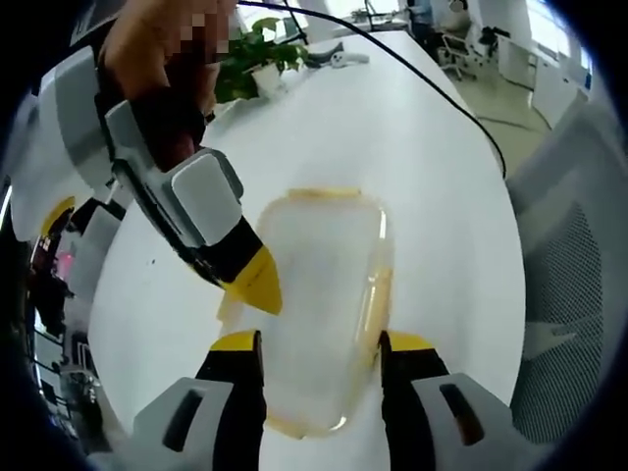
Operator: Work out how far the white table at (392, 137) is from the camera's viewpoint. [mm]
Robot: About 278 millimetres
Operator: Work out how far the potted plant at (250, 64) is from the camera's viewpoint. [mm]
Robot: About 406 millimetres
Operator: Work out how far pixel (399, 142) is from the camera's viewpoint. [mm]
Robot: About 269 millimetres
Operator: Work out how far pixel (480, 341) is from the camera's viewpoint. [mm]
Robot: About 128 millimetres
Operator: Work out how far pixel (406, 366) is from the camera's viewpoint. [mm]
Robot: About 66 millimetres
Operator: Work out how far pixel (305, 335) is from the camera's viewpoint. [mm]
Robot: About 187 millimetres
